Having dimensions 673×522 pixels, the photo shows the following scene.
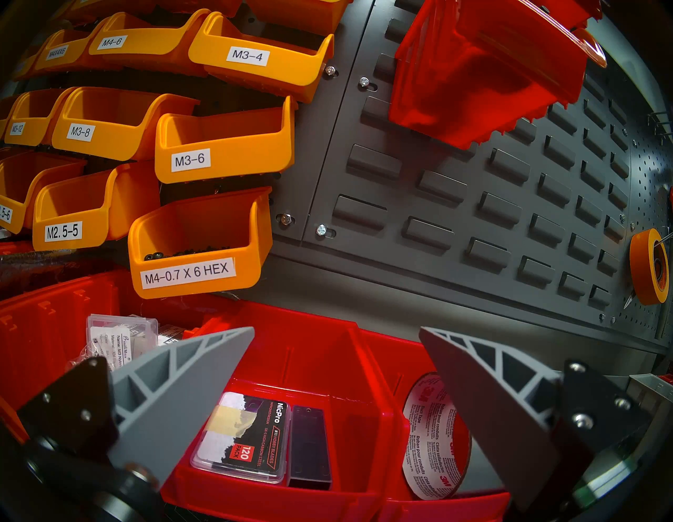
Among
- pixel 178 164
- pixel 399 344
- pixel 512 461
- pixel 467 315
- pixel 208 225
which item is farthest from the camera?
pixel 467 315

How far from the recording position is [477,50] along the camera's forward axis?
10.8 cm

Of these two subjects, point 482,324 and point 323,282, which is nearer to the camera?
point 323,282

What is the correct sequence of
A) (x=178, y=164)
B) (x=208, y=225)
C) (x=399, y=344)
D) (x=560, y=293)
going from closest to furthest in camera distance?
(x=178, y=164) < (x=208, y=225) < (x=399, y=344) < (x=560, y=293)

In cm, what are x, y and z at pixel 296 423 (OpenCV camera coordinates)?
(-2.7, 11.1, 16.7)

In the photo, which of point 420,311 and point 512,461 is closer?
point 512,461

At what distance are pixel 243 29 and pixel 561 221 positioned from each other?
1.361ft

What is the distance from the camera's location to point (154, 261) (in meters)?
0.15

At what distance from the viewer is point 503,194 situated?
0.26 metres

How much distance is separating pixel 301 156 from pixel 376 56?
12.9cm

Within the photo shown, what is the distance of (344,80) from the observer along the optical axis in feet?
0.76

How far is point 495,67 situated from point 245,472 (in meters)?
0.26

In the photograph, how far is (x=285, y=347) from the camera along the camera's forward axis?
0.720 ft

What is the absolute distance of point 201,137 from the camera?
20.0 centimetres

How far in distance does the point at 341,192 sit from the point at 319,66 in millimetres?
109

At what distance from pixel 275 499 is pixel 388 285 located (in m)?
0.20

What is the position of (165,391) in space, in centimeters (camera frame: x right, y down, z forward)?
(-4.2, 3.2, 5.6)

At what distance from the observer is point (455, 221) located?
10.16 inches

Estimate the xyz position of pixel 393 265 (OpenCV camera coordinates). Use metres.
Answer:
(0.058, 0.003, 0.256)

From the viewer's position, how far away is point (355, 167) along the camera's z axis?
0.24 metres

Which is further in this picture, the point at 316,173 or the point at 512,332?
the point at 512,332

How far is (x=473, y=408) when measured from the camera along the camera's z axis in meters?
0.08

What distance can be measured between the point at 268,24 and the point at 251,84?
3.88 inches
